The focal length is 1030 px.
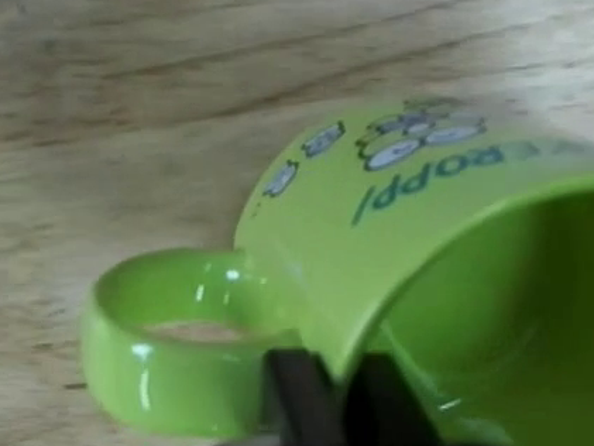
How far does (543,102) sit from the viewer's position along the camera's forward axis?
0.869ft

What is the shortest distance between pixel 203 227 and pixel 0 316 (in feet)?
0.189

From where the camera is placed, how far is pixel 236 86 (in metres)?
0.257

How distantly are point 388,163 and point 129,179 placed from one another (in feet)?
0.287

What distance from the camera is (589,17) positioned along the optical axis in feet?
0.861

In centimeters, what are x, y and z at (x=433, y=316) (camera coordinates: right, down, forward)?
(3.3, 2.3, 25.9)

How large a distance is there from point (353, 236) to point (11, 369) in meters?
0.123

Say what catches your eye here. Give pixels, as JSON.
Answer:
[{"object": "mug", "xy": [446, 239]}]

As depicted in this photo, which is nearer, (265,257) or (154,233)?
(265,257)

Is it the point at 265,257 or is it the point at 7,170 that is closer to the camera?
the point at 265,257

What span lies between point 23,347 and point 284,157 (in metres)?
0.087

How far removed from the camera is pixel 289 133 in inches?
10.24

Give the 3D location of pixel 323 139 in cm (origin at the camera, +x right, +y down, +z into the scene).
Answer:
(0.5, -1.8, 22.6)

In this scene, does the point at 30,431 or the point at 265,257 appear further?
the point at 30,431

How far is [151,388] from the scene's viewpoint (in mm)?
175

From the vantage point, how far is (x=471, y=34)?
26.0 centimetres

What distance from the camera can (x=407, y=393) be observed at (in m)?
0.154

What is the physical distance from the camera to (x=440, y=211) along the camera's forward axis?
16.7 cm
